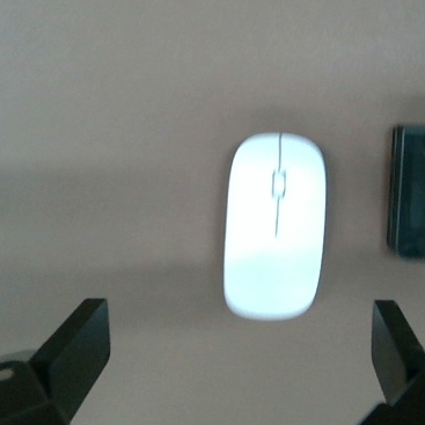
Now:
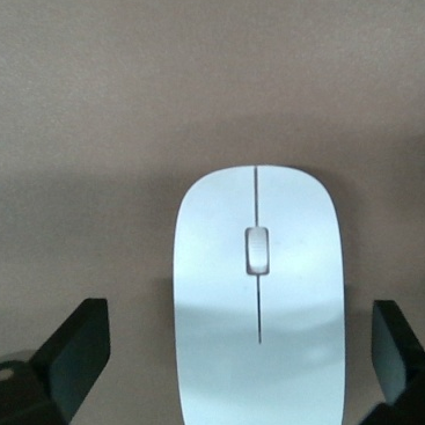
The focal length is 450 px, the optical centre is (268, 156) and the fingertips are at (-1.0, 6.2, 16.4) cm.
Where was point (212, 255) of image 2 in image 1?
[251, 189]
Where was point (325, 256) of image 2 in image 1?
[317, 199]
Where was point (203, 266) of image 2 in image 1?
[246, 192]
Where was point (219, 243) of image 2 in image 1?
[255, 182]
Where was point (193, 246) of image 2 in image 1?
[241, 180]
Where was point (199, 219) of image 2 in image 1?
[244, 165]
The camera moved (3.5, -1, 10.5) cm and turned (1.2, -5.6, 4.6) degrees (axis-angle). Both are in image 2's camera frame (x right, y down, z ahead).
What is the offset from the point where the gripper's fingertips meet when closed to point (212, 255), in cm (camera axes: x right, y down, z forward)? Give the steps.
Match in image 1: (251, 189)
Lens distortion: small
Without the rotation = (251, 189) rotated by (-1.2, 5.6, -4.6) degrees = (298, 198)
Parallax in x = 298 − 212 = 86 px
Pixels from centre = 298 − 268 = 30 px
Depth = (focal length × move right − pixels from centre × move ahead) / parallax = (450 × 3.5 − 30 × 10.5) / 86 = (1575 − 315) / 86 = 1260 / 86 = 14.7 cm
Right of the camera = (x − centre x) × depth / focal length = (212 − 268) × 14.7 / 450 = -1.8 cm
Down from the camera = (y − centre y) × depth / focal length = (255 − 156) × 14.7 / 450 = 3.2 cm
From the fingertips = (right, down, depth) − fingertips = (-1.8, 3.2, 14.7) − (-1.0, 6.2, 16.4) = (-0.8, -3.0, -1.7) cm
Between the fingers? no
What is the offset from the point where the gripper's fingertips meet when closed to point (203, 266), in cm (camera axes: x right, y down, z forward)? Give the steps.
Match in image 1: (246, 192)
Lens distortion: small
Without the rotation = (246, 192) rotated by (-1.2, 5.6, -4.6) degrees = (293, 201)
Parallax in x = 293 − 203 = 90 px
Pixels from centre = 293 − 268 = 25 px
Depth = (focal length × move right − pixels from centre × move ahead) / parallax = (450 × 3.5 − 25 × 10.5) / 90 = (1575 − 262.5) / 90 = 1312.5 / 90 = 14.6 cm
Right of the camera = (x − centre x) × depth / focal length = (203 − 268) × 14.6 / 450 = -2.1 cm
Down from the camera = (y − centre y) × depth / focal length = (266 − 156) × 14.6 / 450 = 3.6 cm
From the fingertips = (right, down, depth) − fingertips = (-2.1, 3.6, 14.6) − (-1.0, 6.2, 16.4) = (-1.1, -2.6, -1.8) cm
Between the fingers? no
